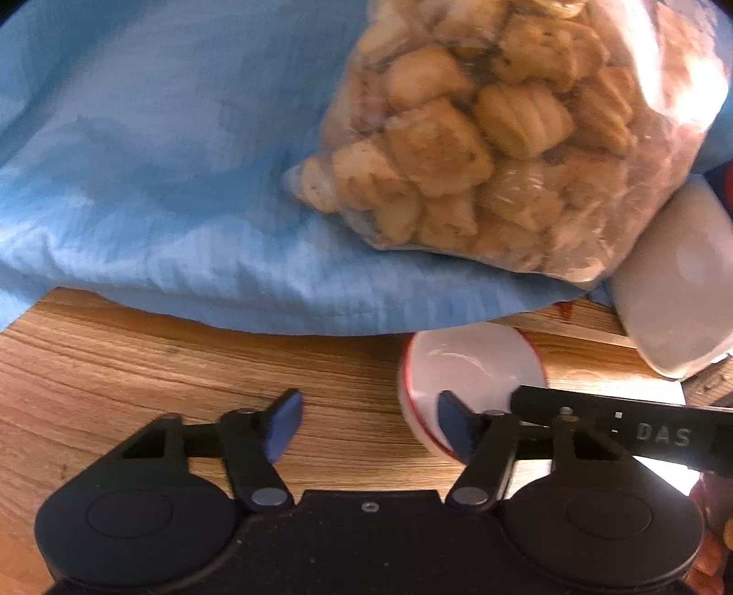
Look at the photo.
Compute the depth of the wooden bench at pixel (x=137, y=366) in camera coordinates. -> Roughly 12.0 cm.
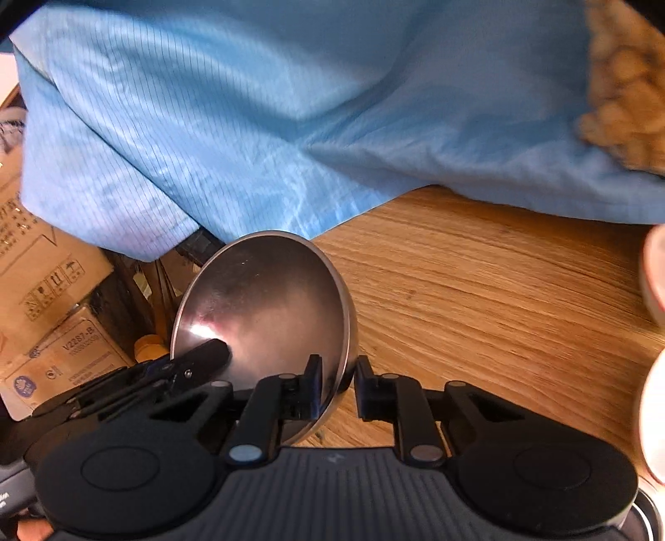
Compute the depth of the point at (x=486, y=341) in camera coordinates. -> Roughly 18.4 cm.
